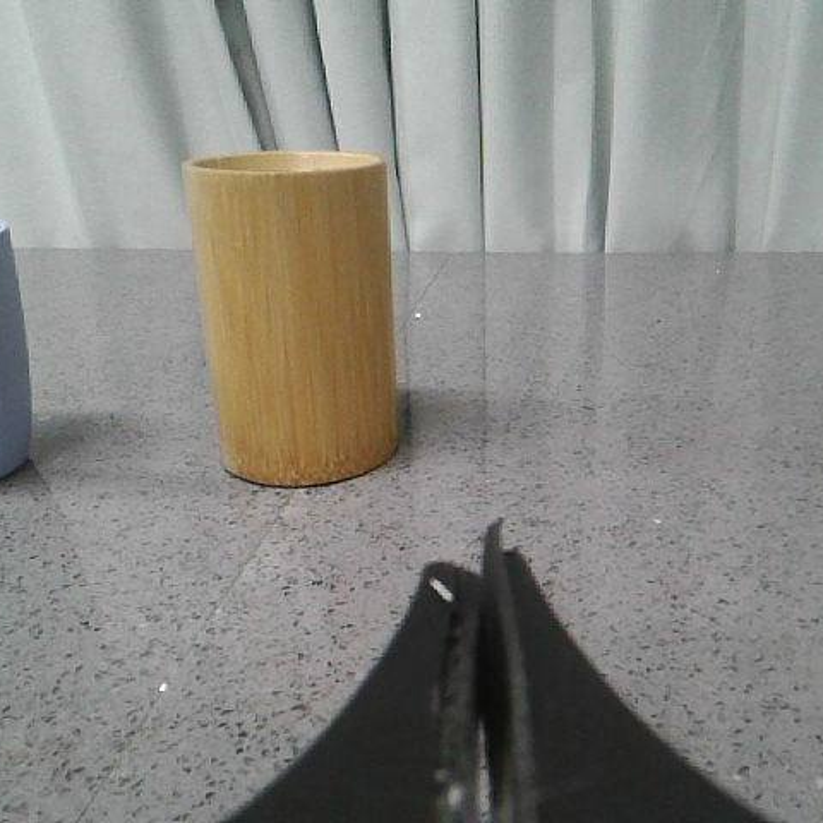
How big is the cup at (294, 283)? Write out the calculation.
True span ~ 14.6 cm
Edge pixels: (283, 151), (313, 484)
Span in the image = sqrt((313 - 283)**2 + (484 - 151)**2) = 334 px
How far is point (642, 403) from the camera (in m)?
0.433
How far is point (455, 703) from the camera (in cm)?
7.9
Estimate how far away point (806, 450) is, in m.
0.380
